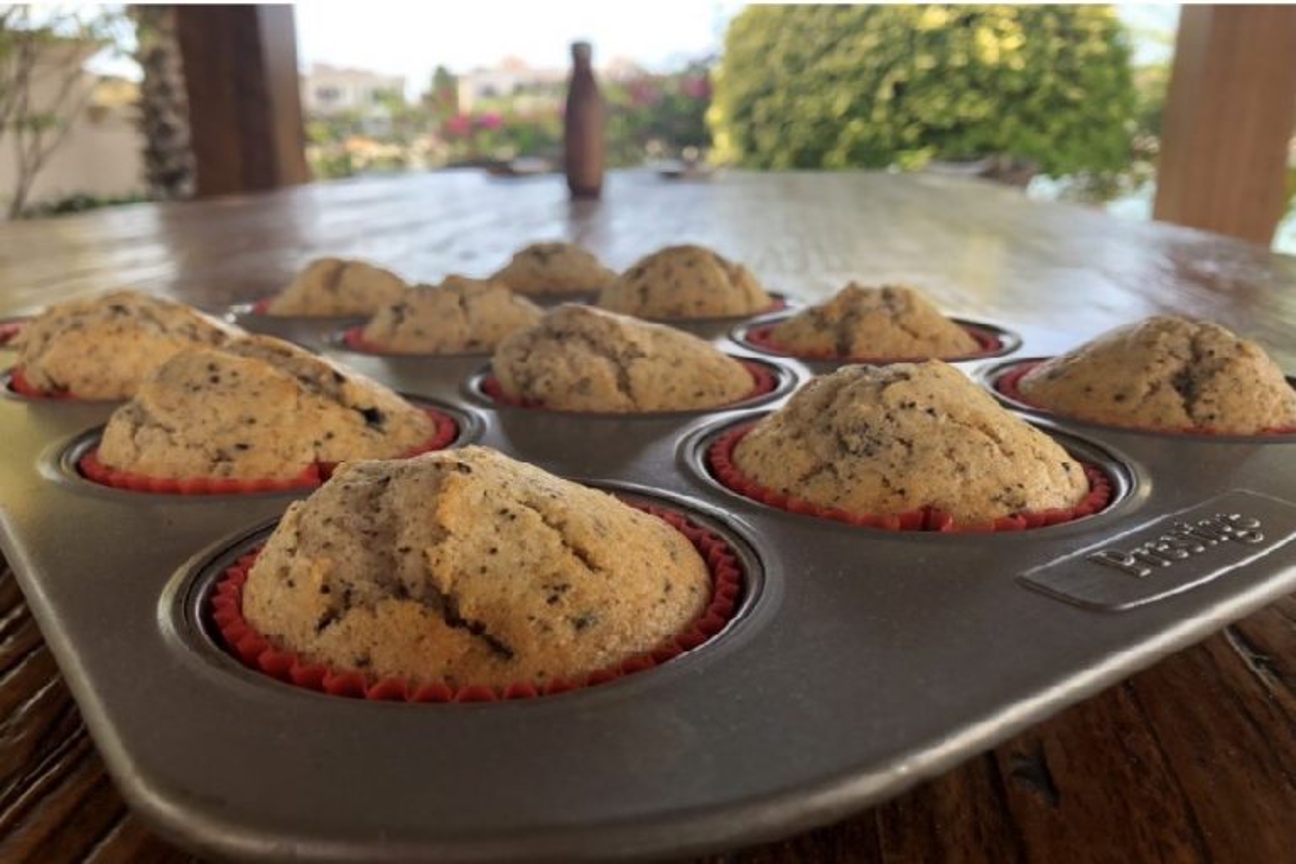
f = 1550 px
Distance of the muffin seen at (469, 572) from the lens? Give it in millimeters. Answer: 211 millimeters
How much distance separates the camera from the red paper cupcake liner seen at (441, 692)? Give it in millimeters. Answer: 204 millimeters
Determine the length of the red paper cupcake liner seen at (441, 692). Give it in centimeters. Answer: 6.8 centimeters
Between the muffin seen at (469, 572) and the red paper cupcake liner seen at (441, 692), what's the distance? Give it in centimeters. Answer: 1.7 centimeters
